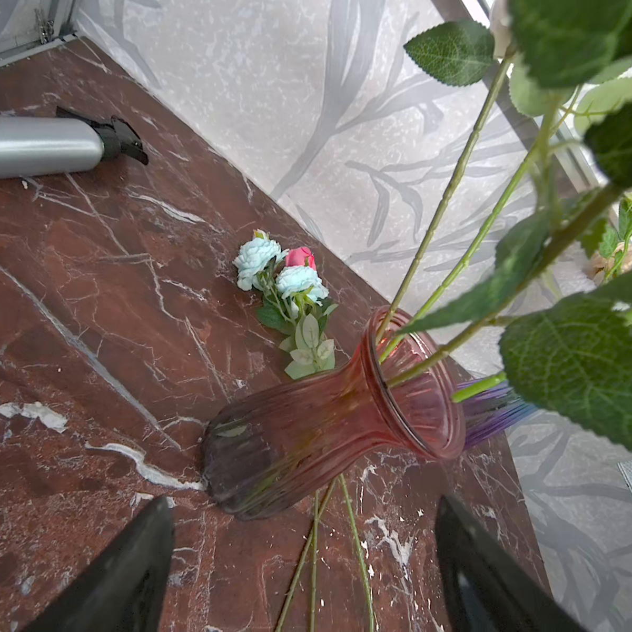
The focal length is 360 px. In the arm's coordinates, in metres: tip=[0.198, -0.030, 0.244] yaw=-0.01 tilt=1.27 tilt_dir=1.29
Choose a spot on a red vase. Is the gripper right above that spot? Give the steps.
Red vase: at (289, 435)
Spot straight below the gripper: (55, 592)
Offset right in the image: about 0.095 m
Offset up in the image: about 0.086 m
Image right, in the arm's axes = (cos(yaw), sin(yaw)) = (cos(-0.01), sin(-0.01)) = (1.000, -0.010)
Image up, in the arm's axes = (-sin(yaw), cos(yaw)) = (0.010, 1.000)
Move = offset right * image right + offset up * image up = 0.095 * (1.000, -0.010) + 0.086 * (0.010, 1.000) = (0.096, 0.085) m
New position = tip + move = (0.198, -0.030) + (0.096, 0.085) = (0.294, 0.055) m
Length of the move = sqrt(0.096^2 + 0.085^2) = 0.128 m
Lined up (within 0.02 m)? 0.128 >= 0.02, so no
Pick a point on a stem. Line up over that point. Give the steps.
Stem: at (348, 501)
Spot straight below the gripper: (55, 592)
Offset right in the image: about 0.286 m
Offset up in the image: about 0.097 m
Image right, in the arm's axes = (cos(yaw), sin(yaw)) = (cos(-0.01), sin(-0.01)) = (1.000, -0.010)
Image up, in the arm's axes = (-sin(yaw), cos(yaw)) = (0.010, 1.000)
Move = offset right * image right + offset up * image up = 0.286 * (1.000, -0.010) + 0.097 * (0.010, 1.000) = (0.287, 0.094) m
New position = tip + move = (0.198, -0.030) + (0.287, 0.094) = (0.485, 0.064) m
Length of the move = sqrt(0.287^2 + 0.094^2) = 0.302 m
Lined up to begin with (within 0.02 m)? 0.302 >= 0.02, so no
